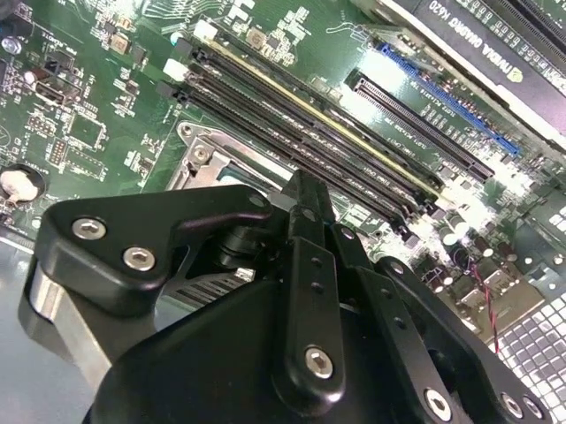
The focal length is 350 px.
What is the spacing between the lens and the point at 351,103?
17.7cm

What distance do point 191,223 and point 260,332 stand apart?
33 mm

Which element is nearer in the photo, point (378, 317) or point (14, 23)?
point (378, 317)

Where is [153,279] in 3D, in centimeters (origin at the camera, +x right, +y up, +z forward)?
(-2.5, -1.4, 6.8)

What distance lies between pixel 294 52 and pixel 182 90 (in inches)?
2.20

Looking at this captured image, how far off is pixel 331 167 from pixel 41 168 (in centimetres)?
16.5

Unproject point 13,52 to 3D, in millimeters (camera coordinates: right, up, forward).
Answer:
(-128, 76, 166)

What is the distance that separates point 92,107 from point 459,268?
0.23 metres

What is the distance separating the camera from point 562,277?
0.19 metres

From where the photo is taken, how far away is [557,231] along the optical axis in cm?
18.5

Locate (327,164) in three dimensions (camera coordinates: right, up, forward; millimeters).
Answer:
(25, 25, 190)

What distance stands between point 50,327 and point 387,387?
0.07m

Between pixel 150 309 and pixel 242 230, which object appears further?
pixel 242 230

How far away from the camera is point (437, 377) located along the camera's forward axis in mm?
72

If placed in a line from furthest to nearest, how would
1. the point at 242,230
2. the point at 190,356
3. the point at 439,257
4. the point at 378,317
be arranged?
the point at 439,257, the point at 242,230, the point at 378,317, the point at 190,356

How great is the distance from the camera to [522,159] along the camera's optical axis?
190mm

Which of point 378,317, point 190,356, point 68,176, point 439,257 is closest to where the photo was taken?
point 190,356

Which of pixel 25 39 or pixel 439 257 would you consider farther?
pixel 439 257

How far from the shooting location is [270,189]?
7.74 inches

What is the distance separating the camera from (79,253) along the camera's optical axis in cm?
6.5

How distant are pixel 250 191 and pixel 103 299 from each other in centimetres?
5.8

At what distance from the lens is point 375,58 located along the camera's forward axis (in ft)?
0.55

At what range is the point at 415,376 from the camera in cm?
6.9
